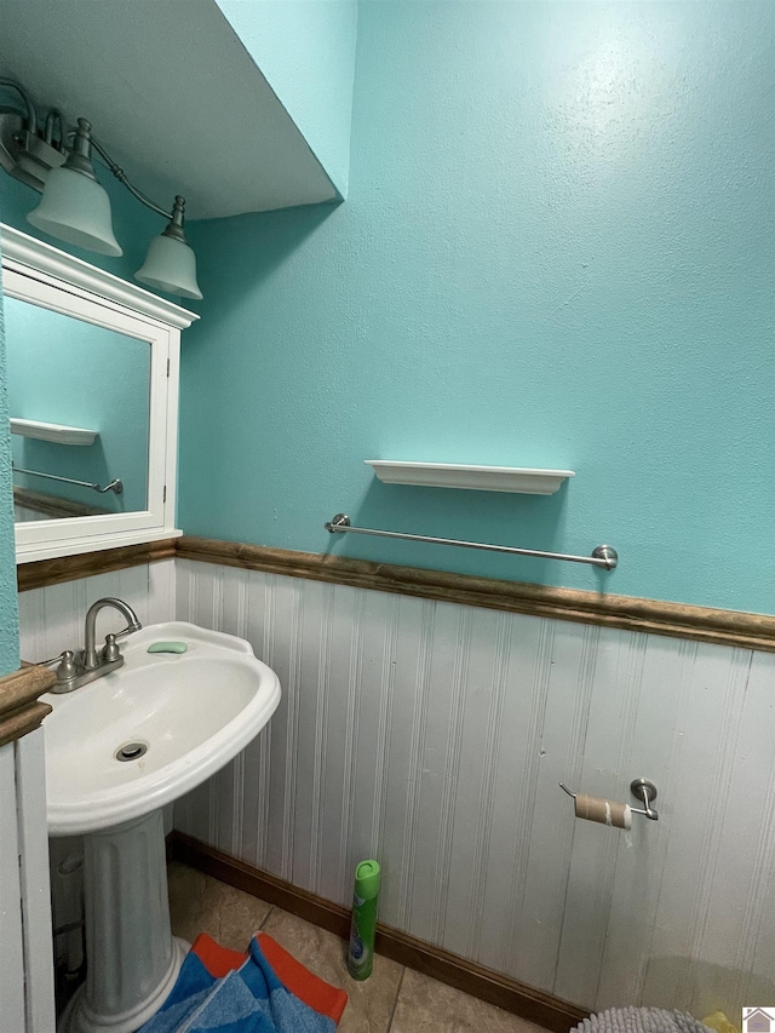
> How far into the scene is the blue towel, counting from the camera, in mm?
1011
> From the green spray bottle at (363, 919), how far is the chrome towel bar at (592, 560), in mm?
894
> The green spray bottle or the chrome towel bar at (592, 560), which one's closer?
chrome towel bar
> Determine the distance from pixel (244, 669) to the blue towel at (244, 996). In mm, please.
620
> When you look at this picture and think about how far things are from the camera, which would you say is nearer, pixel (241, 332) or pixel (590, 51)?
pixel (590, 51)
